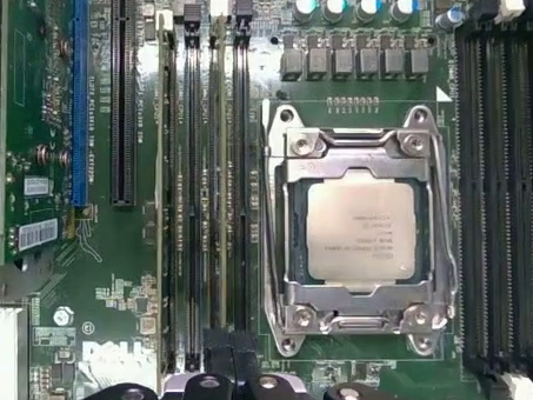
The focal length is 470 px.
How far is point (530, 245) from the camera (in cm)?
18.9
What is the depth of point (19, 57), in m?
0.13
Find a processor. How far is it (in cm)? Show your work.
Location: (361, 232)
Endpoints: (361, 170), (361, 285)
Size in the image = 285 - 170 = 115 px
Real size ~ 4.6 cm
Distance from the camera = focal length * real size / size in the image = 470 * 4.6 / 115 = 18.8 cm
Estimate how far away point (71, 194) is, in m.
0.18
